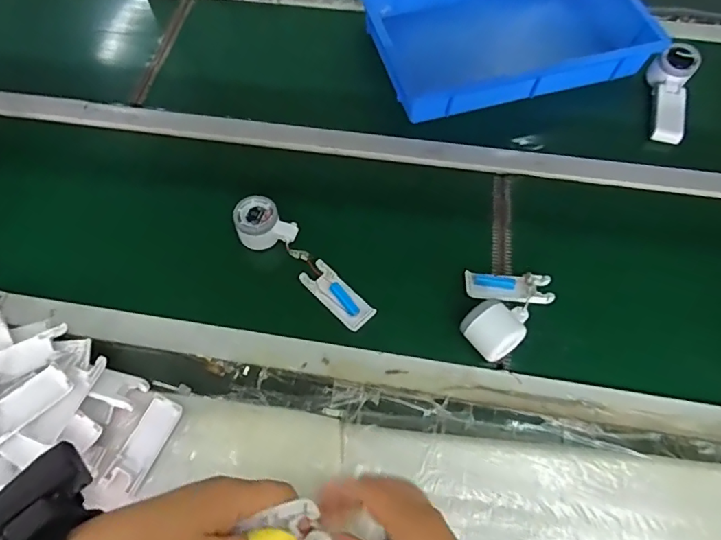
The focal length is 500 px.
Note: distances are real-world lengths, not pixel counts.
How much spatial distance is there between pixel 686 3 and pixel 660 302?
2.052 feet

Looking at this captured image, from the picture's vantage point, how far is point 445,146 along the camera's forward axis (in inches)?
31.17

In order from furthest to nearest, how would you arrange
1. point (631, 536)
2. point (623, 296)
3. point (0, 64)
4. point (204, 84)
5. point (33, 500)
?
point (0, 64), point (204, 84), point (623, 296), point (631, 536), point (33, 500)

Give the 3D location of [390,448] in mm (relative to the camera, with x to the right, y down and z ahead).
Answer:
(31, 195, 566)

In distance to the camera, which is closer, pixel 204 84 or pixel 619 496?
pixel 619 496

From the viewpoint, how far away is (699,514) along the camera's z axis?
0.520m

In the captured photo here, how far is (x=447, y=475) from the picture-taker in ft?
1.824

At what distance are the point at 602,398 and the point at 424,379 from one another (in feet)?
0.649

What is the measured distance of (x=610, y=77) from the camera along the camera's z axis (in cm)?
82.7

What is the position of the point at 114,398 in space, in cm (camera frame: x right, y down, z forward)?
(-28.1, 14.7, 56.3)

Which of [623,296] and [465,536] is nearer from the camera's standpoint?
[465,536]

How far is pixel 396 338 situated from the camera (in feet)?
2.049

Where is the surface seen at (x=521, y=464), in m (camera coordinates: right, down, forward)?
(0.171, 0.208, 0.562)

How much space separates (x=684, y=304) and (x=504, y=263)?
0.215m

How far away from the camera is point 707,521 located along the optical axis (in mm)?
517

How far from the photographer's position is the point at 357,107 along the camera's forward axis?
0.848 m

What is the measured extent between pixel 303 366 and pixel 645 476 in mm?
377

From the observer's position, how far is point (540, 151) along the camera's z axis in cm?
78.9

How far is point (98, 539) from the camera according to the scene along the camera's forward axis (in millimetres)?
290

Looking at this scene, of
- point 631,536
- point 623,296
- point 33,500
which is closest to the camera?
point 33,500

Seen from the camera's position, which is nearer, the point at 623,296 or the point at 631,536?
the point at 631,536

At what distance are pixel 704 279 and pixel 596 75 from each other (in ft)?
1.178

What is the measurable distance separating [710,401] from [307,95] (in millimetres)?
712
